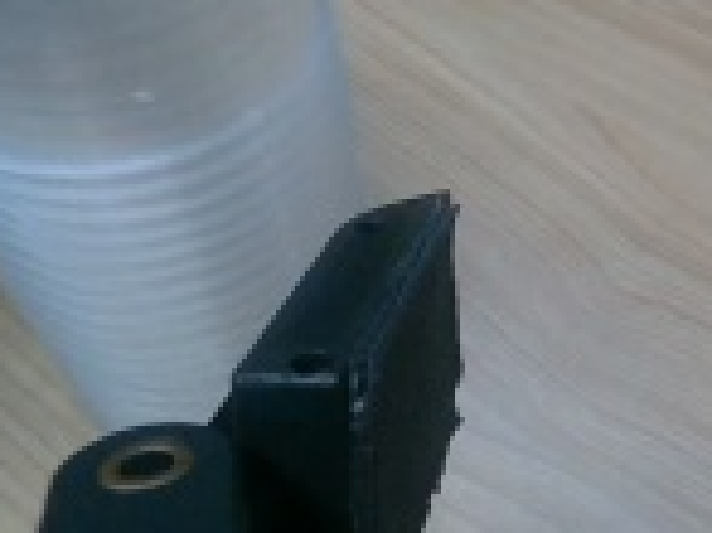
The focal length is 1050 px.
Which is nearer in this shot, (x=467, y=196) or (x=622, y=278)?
(x=622, y=278)

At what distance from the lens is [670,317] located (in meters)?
0.252

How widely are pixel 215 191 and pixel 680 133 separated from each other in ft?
0.536

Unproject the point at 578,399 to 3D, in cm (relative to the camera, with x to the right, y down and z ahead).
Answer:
(5.2, 3.1, 24.1)

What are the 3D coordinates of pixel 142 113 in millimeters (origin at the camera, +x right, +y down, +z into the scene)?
(-31, -23, 169)

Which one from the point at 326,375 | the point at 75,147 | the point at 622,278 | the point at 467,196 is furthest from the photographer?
the point at 467,196

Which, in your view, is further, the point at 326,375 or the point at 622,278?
the point at 622,278

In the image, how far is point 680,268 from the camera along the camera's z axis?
10.28 inches

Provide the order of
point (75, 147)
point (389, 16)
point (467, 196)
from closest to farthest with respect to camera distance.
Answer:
point (75, 147) → point (467, 196) → point (389, 16)

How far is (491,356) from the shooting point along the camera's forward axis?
9.95 inches

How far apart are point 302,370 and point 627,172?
22.7 cm

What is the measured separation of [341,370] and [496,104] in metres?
0.246

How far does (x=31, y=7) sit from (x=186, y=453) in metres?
0.103

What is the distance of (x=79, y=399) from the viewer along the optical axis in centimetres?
25.5

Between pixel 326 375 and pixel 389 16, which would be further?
pixel 389 16

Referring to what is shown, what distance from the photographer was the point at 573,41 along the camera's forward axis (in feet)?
1.061

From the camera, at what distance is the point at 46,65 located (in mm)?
164

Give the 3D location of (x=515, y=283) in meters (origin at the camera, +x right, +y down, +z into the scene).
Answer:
(0.041, 0.004, 0.265)

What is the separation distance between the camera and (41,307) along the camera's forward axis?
8.13 inches

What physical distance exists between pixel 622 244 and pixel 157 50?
14.6 cm

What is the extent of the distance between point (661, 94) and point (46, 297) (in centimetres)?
18.4

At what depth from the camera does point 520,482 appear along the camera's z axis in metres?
0.231

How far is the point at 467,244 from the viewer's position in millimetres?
276
